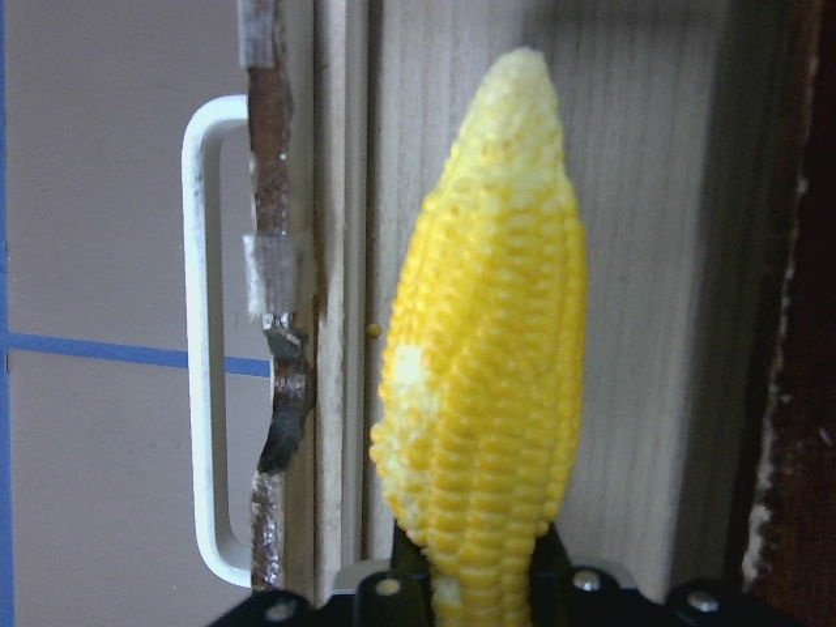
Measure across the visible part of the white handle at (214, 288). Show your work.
Actual size ≈ 16.1 cm
Opposite edges: (213, 100), (217, 574)
Size in pixels = sqrt((217 - 213)^2 + (574 - 100)^2) = 474 px
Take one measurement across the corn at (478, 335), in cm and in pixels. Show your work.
Actual size ≈ 4.1 cm
Opposite edges: (390, 321), (581, 353)
Size in pixels = sqrt((581 - 390)^2 + (353 - 321)^2) = 194 px
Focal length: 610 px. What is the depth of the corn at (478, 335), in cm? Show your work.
Distance = focal length * actual size / size in pixels = 610 * 4.1 / 194 = 12.9 cm
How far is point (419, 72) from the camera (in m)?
0.212
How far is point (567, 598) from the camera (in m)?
0.109
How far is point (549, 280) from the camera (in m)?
0.123
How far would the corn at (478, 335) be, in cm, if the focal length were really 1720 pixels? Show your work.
Distance = focal length * actual size / size in pixels = 1720 * 4.1 / 194 = 36.4 cm
